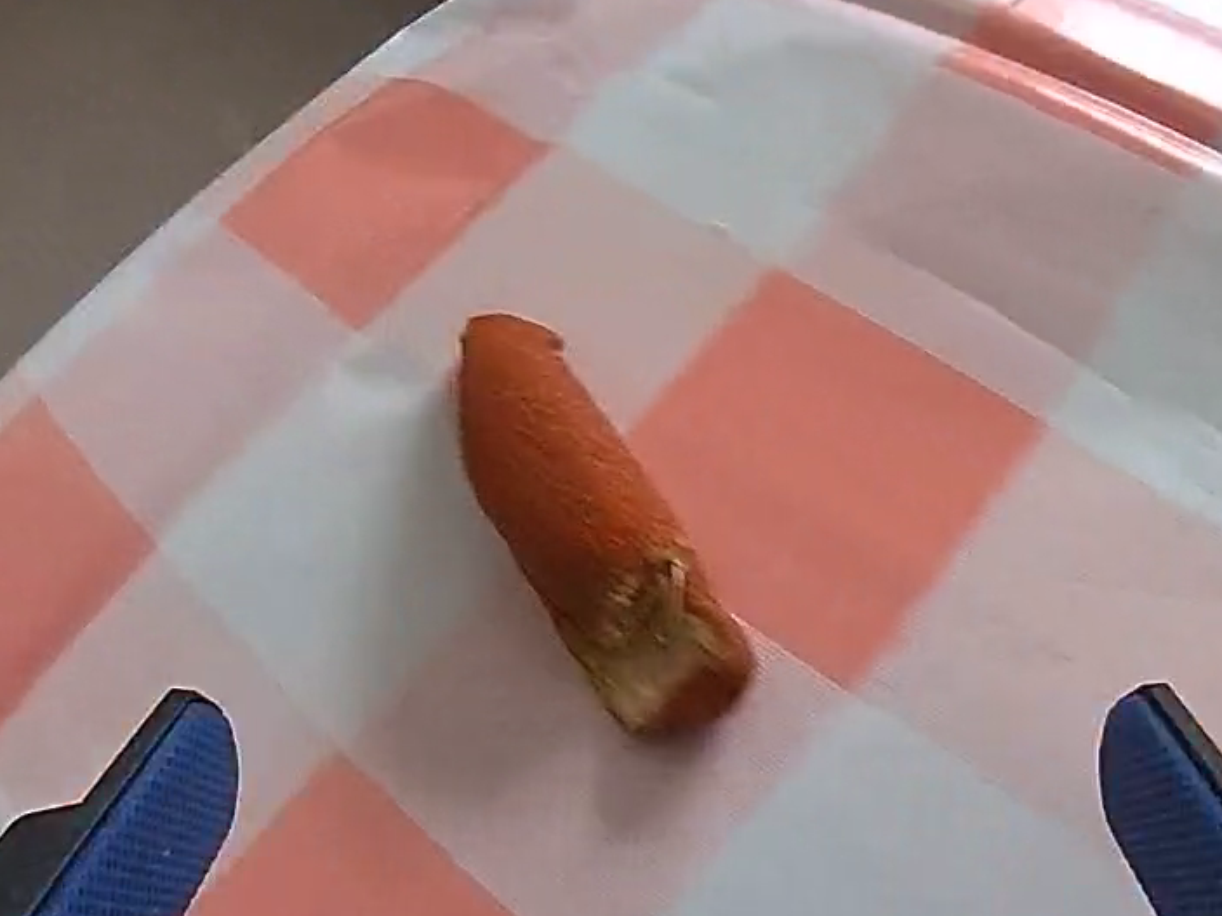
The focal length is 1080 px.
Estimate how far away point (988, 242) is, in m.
0.189
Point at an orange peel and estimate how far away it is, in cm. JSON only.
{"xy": [590, 517], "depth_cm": 15.4}
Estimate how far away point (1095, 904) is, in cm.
13.1
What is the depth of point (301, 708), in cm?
16.4
